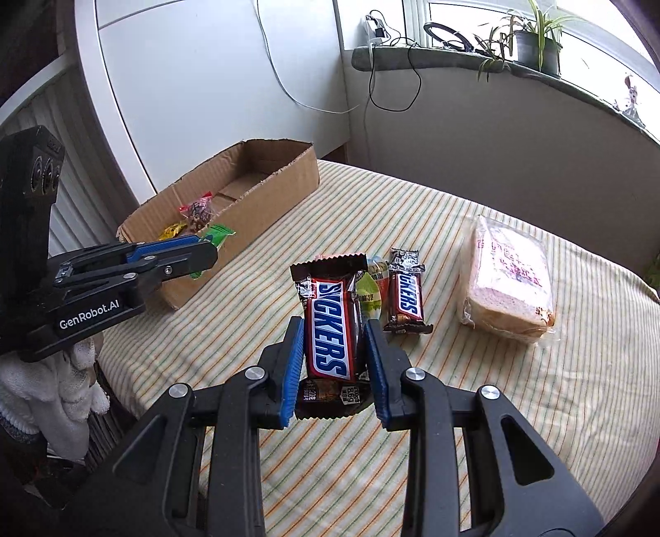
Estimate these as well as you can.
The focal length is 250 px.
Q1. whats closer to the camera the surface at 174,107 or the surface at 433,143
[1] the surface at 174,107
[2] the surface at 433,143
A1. [1] the surface at 174,107

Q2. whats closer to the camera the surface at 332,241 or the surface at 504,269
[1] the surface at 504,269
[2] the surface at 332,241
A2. [1] the surface at 504,269

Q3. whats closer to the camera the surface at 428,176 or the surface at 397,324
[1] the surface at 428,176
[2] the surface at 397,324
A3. [2] the surface at 397,324

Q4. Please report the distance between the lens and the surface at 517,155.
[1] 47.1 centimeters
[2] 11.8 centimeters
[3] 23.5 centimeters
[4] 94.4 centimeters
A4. [1] 47.1 centimeters

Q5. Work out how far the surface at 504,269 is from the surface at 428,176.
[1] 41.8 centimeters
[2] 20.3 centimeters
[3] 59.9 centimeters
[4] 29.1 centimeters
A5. [3] 59.9 centimeters

